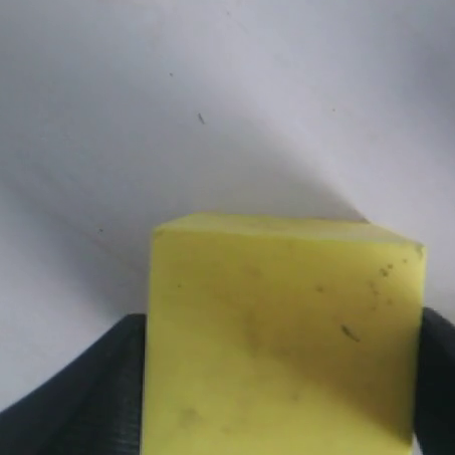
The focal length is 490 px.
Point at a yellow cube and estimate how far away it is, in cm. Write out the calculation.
Position in the image: (285, 319)
Opposite edges: (148, 340), (416, 354)
Span in pixels = sqrt((416 - 148)^2 + (354 - 340)^2) = 268 px
Physical span: about 5.3 cm
Distance = focal length * physical span / span in pixels = 490 * 5.3 / 268 = 9.7 cm
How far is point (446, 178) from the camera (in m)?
0.162
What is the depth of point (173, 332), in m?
0.098
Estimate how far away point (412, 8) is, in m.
0.158
